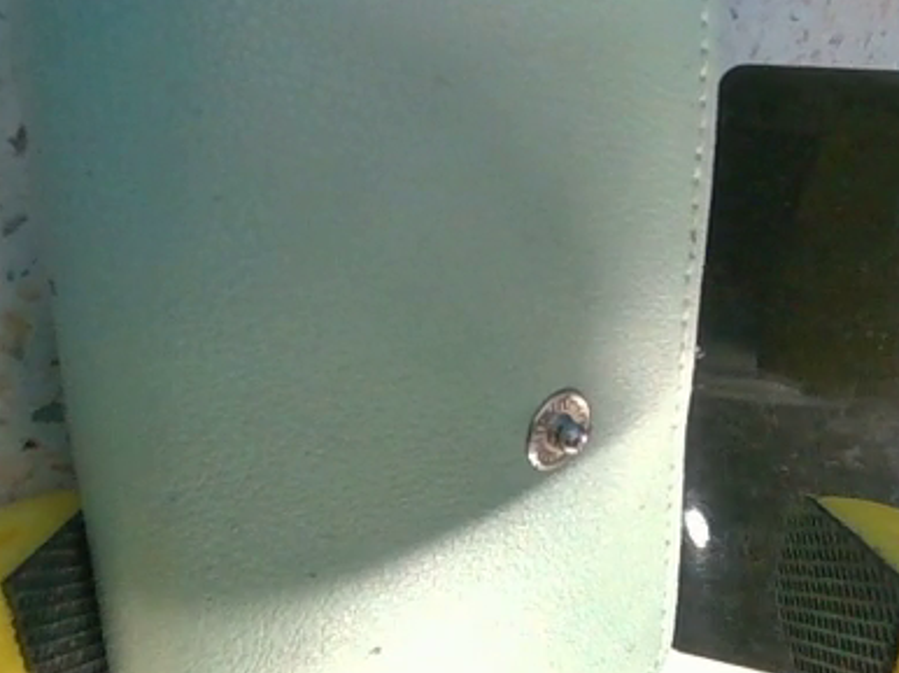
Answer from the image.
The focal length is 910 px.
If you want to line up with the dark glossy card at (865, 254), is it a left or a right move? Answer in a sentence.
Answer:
To grasp the dark glossy card at (865, 254), the jaws have to slide right.
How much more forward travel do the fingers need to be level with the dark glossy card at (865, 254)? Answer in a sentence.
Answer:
The approach-axis offset between the TCP and the dark glossy card at (865, 254) is 0.023 m.
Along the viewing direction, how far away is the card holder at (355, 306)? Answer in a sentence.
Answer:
From where the picture was taken, the card holder at (355, 306) is about 0.079 m away.
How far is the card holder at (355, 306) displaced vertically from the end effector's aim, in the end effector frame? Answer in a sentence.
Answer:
Relative to where the jaws point in the wrist view, the card holder at (355, 306) is 0.030 m up.
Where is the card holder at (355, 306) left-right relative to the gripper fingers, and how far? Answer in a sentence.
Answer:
Compared with the fingertips, the card holder at (355, 306) sits off to the side by 0.009 m to the left.
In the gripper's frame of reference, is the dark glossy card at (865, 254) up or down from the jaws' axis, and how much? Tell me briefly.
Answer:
The gripper should go 0.021 m up.
